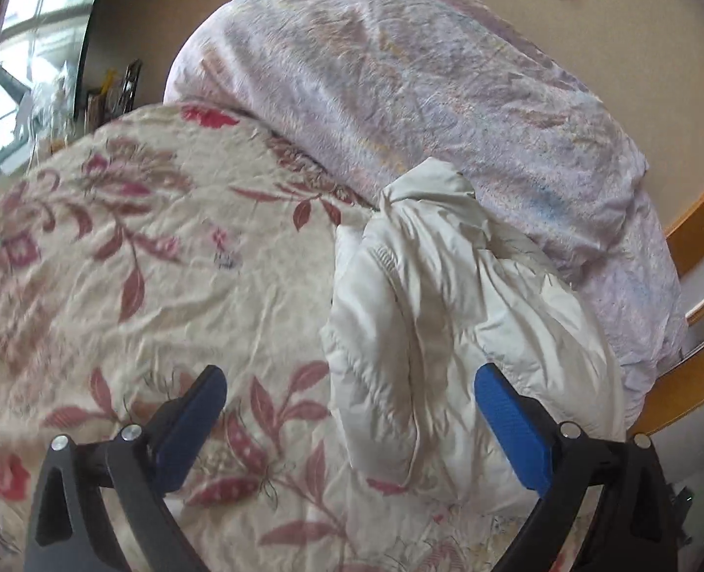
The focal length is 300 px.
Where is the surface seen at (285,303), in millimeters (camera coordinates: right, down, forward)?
(-45, 12, 201)

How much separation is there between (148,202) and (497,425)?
0.801 feet

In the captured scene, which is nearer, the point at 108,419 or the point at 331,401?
the point at 108,419

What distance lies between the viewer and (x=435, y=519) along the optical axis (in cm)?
16.0

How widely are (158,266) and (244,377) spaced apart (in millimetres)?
88

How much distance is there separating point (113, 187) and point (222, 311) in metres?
0.133

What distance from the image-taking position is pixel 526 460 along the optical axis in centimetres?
6.6

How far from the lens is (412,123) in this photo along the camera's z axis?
28.5 centimetres

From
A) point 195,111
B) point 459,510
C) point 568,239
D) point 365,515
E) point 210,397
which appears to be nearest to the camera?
point 210,397

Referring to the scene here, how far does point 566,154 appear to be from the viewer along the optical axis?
0.276m

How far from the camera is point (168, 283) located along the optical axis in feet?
0.521

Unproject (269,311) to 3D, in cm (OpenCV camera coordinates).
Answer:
(-5.4, 1.7, 19.0)

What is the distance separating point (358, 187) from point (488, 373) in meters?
0.248

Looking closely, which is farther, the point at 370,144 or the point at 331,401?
the point at 370,144

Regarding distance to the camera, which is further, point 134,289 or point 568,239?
point 568,239

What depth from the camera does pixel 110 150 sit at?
17.5cm

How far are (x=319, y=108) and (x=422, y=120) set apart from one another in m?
0.110

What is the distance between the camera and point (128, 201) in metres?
0.167

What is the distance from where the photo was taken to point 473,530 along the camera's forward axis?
16.5 cm

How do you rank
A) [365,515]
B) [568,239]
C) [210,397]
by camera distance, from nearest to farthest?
[210,397] → [365,515] → [568,239]

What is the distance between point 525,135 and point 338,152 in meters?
0.223

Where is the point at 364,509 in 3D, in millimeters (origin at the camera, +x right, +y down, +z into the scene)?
(7, 135, 145)

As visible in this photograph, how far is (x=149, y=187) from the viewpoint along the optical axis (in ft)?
0.601
